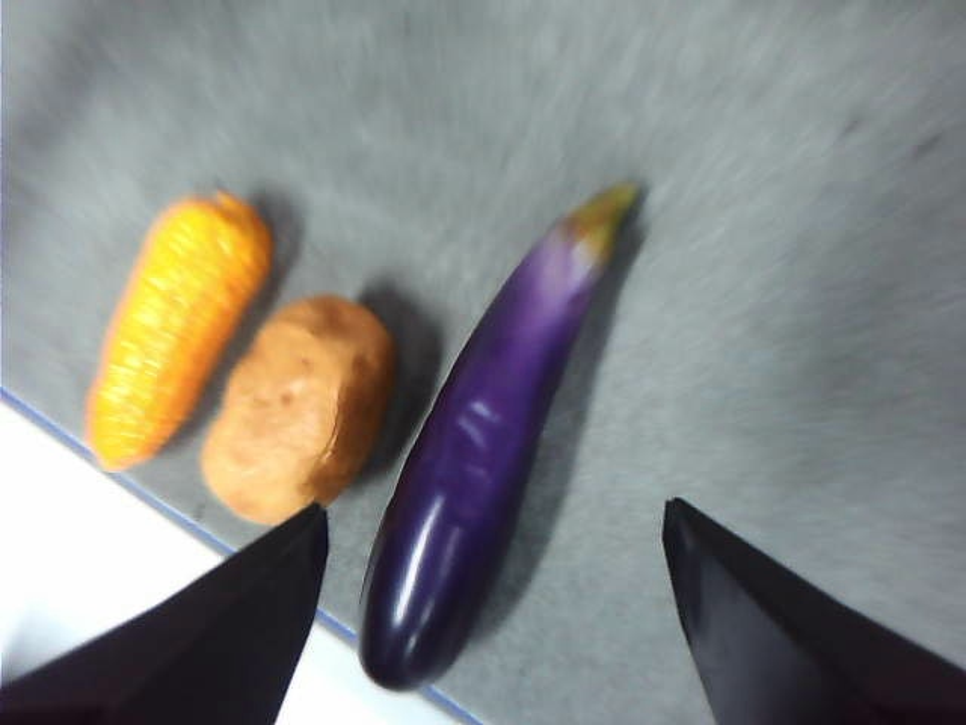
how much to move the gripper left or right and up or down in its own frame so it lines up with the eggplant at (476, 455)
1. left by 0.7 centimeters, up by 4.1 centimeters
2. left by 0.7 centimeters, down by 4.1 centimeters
2

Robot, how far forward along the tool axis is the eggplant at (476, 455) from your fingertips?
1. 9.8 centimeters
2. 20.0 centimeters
1

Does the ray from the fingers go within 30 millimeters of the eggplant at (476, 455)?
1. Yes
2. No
2

